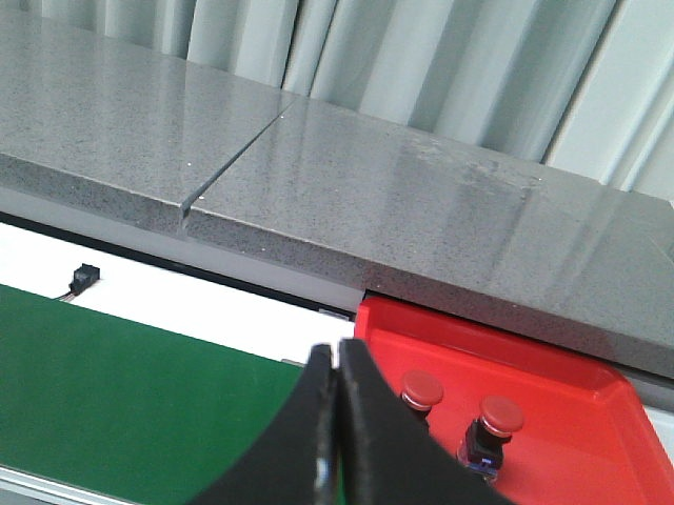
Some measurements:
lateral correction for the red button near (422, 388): Right
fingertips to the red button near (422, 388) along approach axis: 26.7 cm
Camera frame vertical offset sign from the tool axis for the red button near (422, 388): Down
